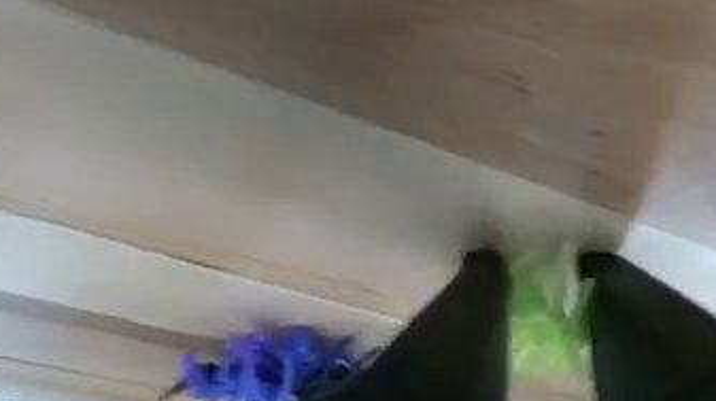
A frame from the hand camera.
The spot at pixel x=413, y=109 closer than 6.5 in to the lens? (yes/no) yes
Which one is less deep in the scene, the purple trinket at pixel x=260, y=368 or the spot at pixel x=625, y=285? the spot at pixel x=625, y=285
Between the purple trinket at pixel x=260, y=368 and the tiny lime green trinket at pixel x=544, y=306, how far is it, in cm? 6.7 cm
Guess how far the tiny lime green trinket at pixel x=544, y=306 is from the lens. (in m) 0.106 m
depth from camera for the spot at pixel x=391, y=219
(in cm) 10.0 cm
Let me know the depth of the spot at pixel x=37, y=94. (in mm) 89 mm
